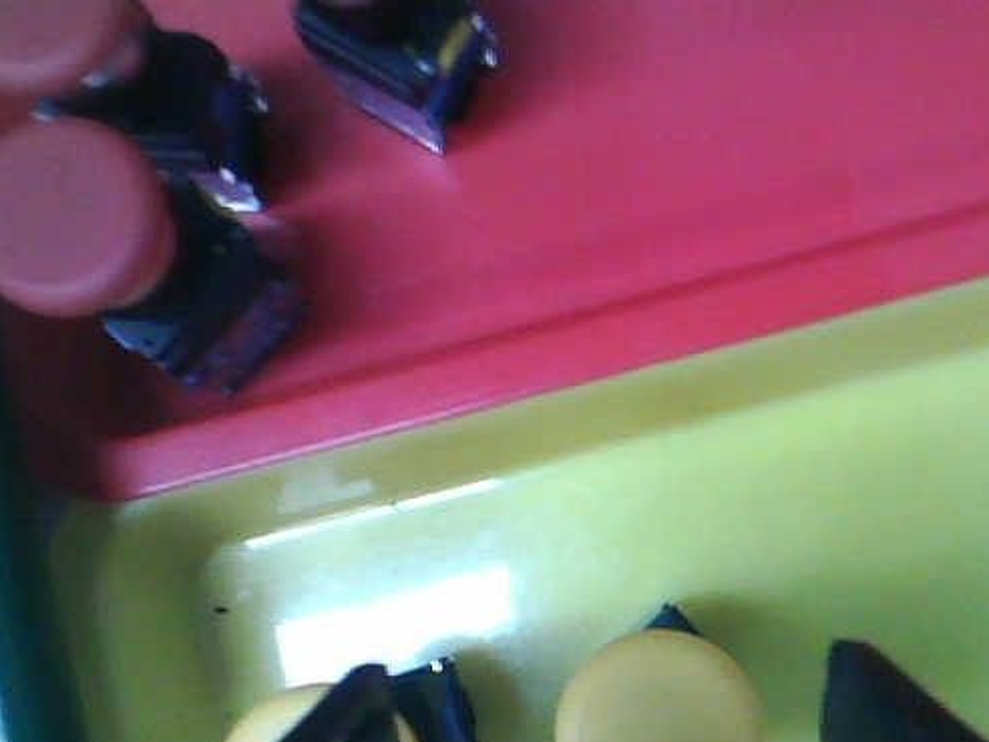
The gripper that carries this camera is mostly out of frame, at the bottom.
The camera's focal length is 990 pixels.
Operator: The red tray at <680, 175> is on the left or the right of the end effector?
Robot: right
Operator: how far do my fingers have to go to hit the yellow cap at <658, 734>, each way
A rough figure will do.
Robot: 0in right, then 1in down, then 2in forward
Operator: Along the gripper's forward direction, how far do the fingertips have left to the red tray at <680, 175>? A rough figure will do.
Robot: 7in
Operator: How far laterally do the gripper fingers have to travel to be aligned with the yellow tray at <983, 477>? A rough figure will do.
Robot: 4in right
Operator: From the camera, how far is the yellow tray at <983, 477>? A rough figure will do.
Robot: 10in
